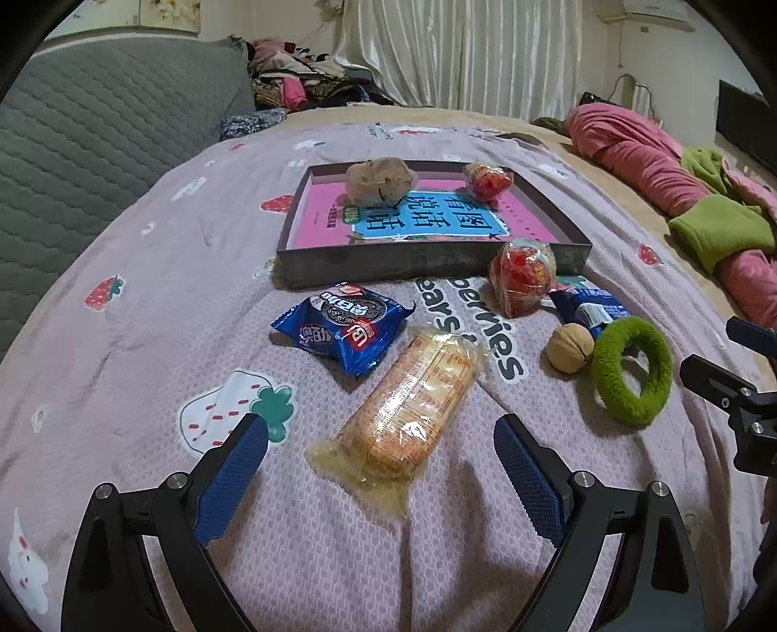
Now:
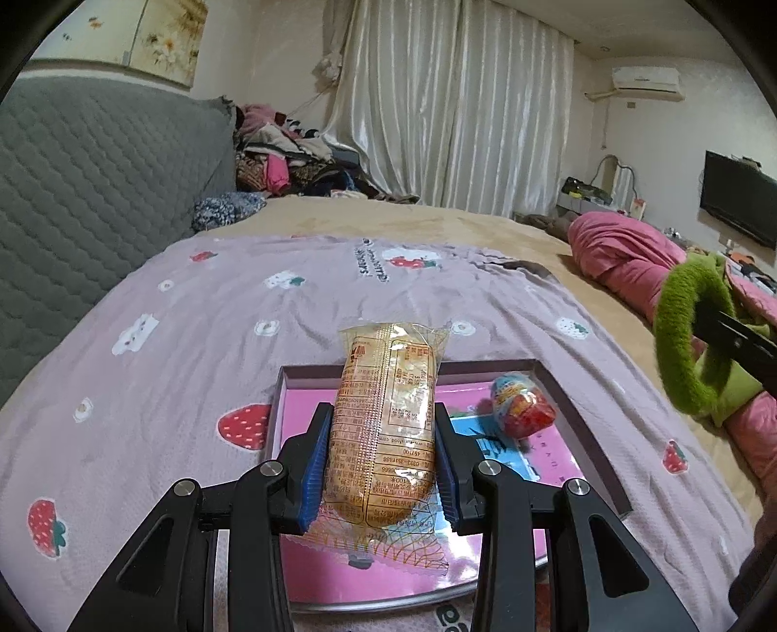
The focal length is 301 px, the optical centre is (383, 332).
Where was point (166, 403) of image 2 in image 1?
[221, 205]
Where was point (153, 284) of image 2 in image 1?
[199, 165]
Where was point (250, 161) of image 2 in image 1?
[266, 85]
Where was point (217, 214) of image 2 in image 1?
[243, 125]
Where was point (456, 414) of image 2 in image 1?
[439, 190]
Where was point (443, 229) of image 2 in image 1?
[450, 120]
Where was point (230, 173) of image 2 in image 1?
[249, 97]
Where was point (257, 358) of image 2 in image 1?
[290, 176]
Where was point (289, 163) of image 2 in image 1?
[304, 83]
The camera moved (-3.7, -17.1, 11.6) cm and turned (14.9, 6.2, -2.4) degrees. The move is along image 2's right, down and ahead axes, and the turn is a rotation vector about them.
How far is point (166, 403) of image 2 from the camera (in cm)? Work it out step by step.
In image 1: (221, 205)
Lens distortion: too large to triangulate
Depth: about 24.9 cm
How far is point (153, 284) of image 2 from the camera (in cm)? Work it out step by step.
In image 1: (199, 165)
Lens distortion: too large to triangulate
Depth: about 43.6 cm
